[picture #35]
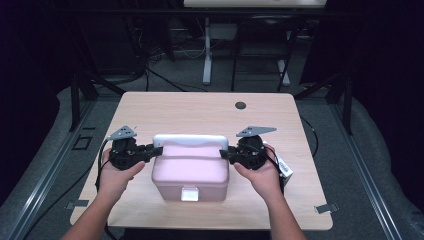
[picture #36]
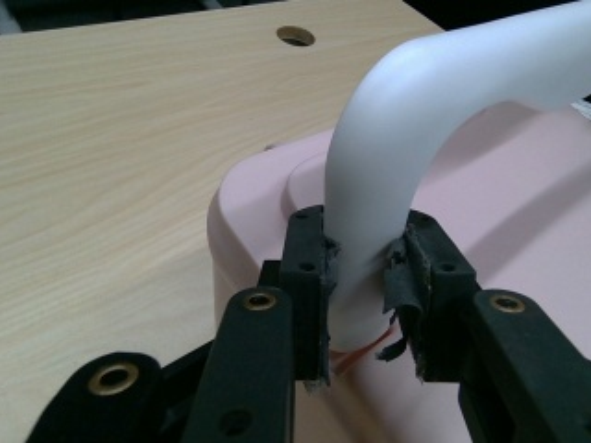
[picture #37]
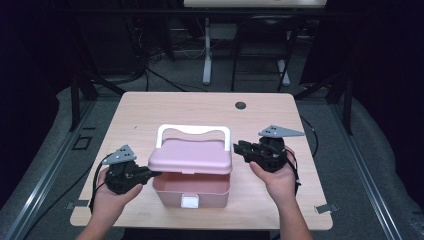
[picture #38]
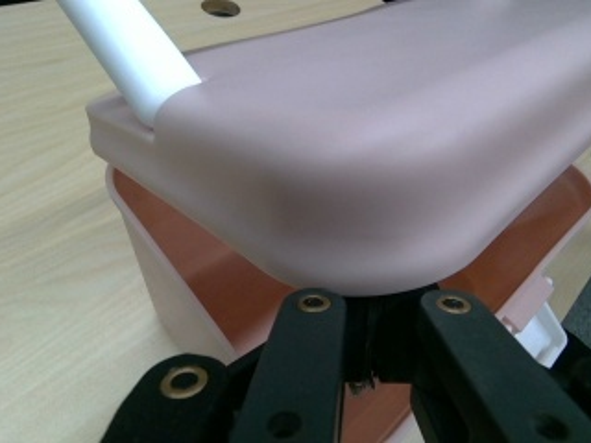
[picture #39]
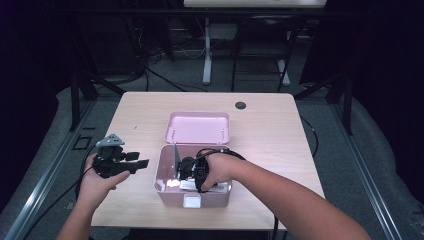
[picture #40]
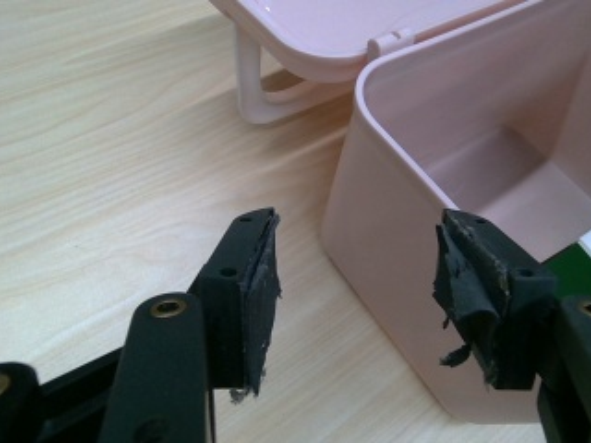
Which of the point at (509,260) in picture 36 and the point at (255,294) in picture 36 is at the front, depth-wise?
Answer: the point at (255,294) in picture 36
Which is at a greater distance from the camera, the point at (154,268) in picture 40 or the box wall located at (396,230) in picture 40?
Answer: the point at (154,268) in picture 40
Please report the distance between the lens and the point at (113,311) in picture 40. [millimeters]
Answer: approximately 227mm
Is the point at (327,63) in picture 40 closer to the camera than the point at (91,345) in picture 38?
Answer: yep
